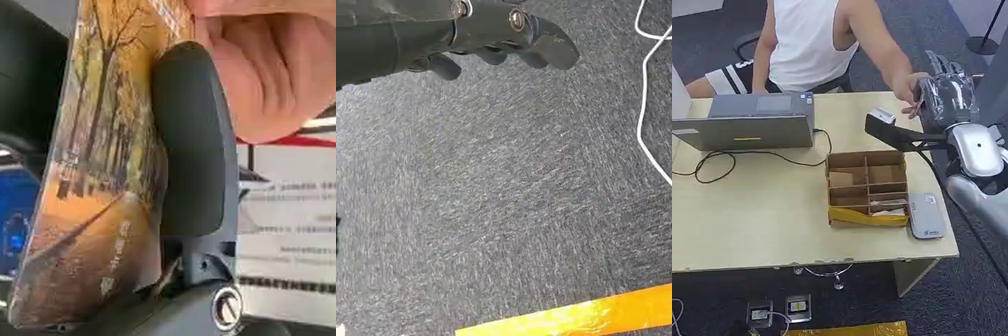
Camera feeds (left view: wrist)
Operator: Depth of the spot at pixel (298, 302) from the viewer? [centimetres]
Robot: I'd say 573.1 cm.
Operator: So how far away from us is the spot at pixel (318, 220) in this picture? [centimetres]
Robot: I'd say 566.0 cm.
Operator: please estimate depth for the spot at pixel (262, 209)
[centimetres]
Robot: Approximately 604.1 cm.
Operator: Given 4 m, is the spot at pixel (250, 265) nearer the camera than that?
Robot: no
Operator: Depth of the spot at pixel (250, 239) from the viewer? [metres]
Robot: 6.116 m or so.
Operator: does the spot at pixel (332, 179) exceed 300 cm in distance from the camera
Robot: yes
